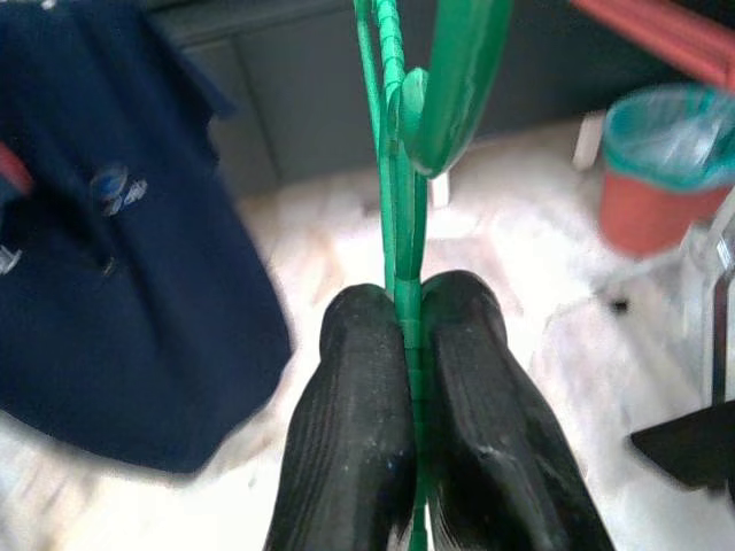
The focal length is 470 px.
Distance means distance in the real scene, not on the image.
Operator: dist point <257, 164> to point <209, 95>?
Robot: 453 millimetres
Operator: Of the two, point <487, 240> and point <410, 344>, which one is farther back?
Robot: Point <487, 240>
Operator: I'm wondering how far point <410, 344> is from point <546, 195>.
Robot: 1156 millimetres
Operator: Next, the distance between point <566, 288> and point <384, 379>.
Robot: 979 millimetres
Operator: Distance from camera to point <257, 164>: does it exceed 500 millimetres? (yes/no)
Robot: Yes
